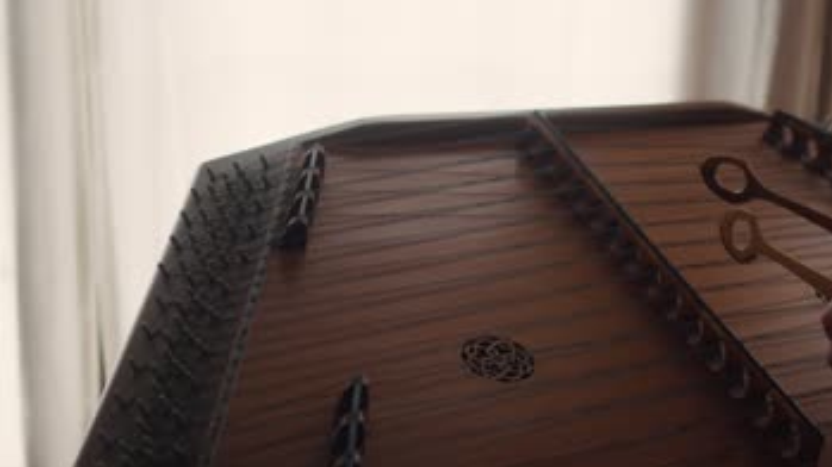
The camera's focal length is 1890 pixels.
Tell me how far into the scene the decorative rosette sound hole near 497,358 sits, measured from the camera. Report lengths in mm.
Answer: 1581 mm.
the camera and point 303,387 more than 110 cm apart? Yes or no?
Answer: Yes.
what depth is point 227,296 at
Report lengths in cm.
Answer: 165.2 cm.
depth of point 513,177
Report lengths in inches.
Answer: 77.0 in.
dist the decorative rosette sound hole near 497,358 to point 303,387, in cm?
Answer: 16.9 cm.
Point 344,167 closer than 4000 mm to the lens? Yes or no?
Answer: Yes.
